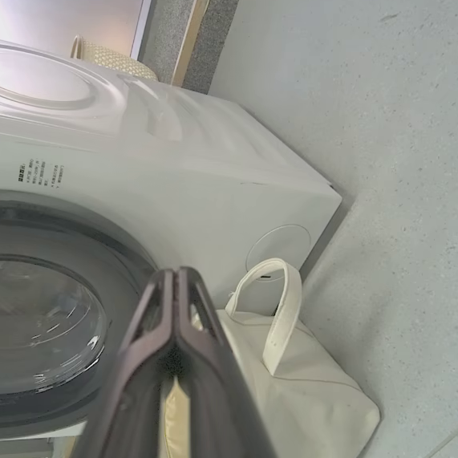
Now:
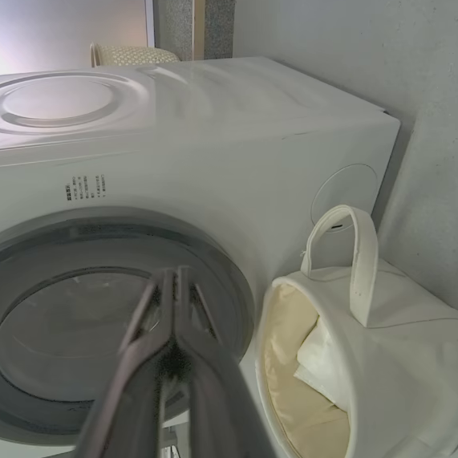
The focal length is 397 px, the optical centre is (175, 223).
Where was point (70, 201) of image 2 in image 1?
[20, 183]
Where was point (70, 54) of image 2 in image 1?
[51, 38]
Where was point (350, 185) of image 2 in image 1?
[286, 243]
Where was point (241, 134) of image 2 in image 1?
[204, 167]
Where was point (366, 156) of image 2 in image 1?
[306, 220]
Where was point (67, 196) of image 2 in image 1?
[19, 177]
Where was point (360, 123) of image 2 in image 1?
[309, 189]
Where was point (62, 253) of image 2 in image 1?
out of view
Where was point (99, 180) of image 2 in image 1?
[56, 170]
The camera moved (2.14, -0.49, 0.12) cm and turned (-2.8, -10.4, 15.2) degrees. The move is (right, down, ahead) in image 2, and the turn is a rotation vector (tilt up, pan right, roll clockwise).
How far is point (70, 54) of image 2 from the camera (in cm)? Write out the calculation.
Match in image 1: (51, 38)
Lens distortion: small
Corrected for the turn = (51, 38) rotated by (2.8, 10.4, -15.2) degrees = (79, 53)
Parallax in x = 79 − 70 = 9 px, too small to triangulate
Estimated depth ≈ 121.1 cm
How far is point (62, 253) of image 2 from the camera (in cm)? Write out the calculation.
Match in image 1: out of view, so can't triangulate
Estimated depth ≈ 47.3 cm
